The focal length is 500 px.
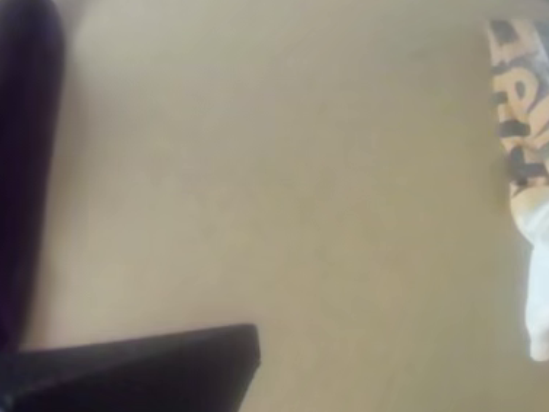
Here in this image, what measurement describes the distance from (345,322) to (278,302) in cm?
4.3

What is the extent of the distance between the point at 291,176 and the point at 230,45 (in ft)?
0.400

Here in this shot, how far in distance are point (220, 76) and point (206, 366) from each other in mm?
311

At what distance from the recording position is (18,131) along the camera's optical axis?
322 mm

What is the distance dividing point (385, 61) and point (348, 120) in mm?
65

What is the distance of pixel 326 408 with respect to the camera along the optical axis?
282mm

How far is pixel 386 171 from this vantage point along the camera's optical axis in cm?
34.2

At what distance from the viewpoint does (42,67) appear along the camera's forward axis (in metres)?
0.350

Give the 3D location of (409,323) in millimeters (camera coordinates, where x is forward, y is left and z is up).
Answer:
(302, -83, -75)

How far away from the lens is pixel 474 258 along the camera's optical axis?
319 mm

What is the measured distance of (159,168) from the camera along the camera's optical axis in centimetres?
33.7

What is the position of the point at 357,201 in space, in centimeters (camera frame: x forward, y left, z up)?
(33.3, -5.6, 0.3)

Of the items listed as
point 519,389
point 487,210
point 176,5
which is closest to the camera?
point 519,389

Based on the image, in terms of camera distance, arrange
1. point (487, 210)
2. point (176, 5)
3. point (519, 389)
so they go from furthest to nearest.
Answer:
point (176, 5), point (487, 210), point (519, 389)

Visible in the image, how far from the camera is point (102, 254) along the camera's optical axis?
12.35 inches

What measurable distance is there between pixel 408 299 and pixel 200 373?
0.820 ft

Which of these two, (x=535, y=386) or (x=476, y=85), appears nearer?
(x=535, y=386)

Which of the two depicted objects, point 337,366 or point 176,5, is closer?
point 337,366

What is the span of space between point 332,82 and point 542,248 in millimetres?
194

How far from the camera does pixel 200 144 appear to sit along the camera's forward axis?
0.344 meters

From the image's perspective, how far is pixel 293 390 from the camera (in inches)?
11.23

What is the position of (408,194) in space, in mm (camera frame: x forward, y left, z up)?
(336, -92, 8)

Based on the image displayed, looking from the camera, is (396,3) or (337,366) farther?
(396,3)
